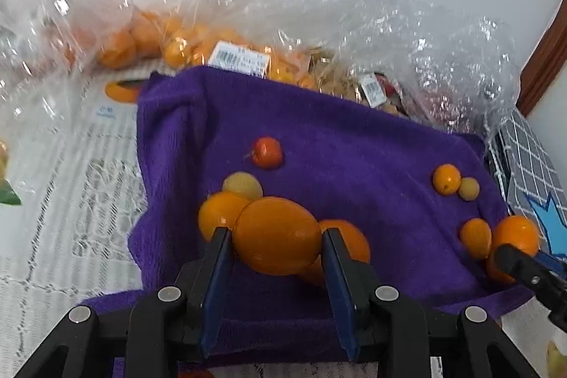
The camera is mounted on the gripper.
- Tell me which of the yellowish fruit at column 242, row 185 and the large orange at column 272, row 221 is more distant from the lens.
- The yellowish fruit
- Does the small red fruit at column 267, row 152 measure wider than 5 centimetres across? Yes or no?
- No
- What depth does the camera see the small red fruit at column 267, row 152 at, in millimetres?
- Approximately 216 millimetres
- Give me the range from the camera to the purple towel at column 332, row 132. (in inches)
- Approximately 11.2 inches
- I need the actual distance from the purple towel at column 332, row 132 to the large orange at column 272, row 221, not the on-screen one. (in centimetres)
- Approximately 18.8 centimetres
